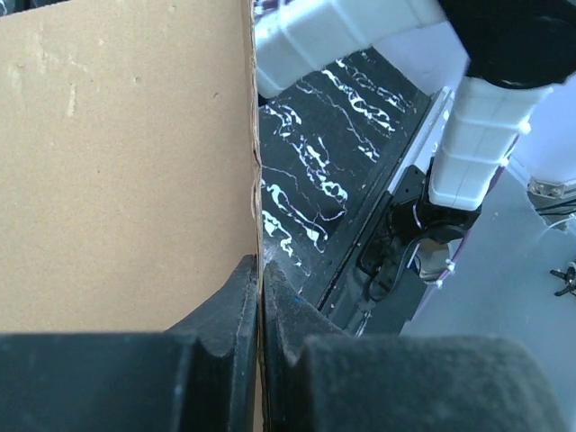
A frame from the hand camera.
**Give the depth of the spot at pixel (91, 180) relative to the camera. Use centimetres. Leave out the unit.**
20.8

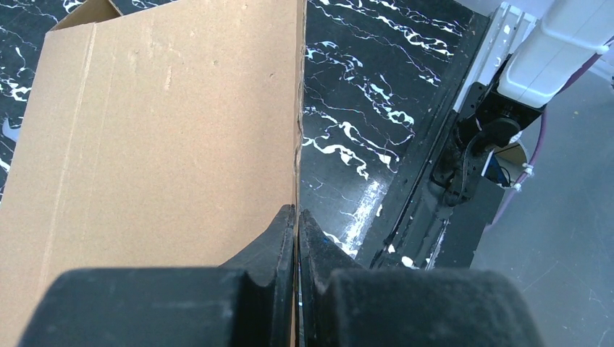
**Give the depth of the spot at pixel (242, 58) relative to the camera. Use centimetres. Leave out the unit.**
20.4

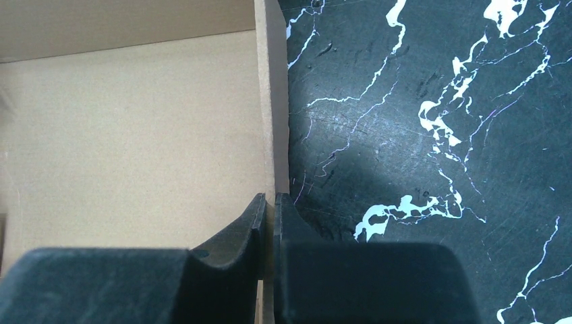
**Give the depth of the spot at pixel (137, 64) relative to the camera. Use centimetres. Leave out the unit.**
20.3

